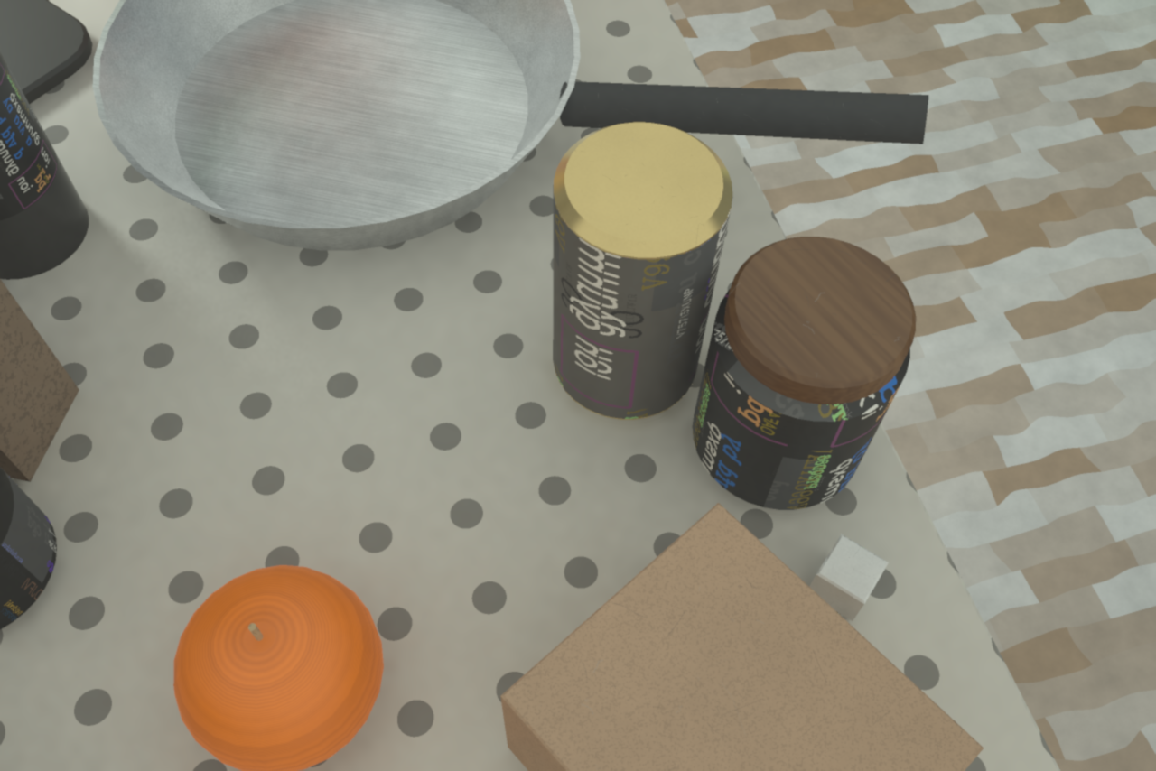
depth order the pan near (394, 108) vs the can near (635, 265) - farther: The pan
farther of the point at (173, 552) and the jar near (801, 370): The point at (173, 552)
Euclidean distance the point at (1048, 109) to the can near (635, 265): 1.53 m
camera range to the block near (848, 577): 0.42 m
nearest to cam (the point at (501, 766)|the point at (1048, 109)): The point at (501, 766)
the point at (599, 613) depth (from camera): 0.36 m
range to the point at (655, 90): 0.52 m
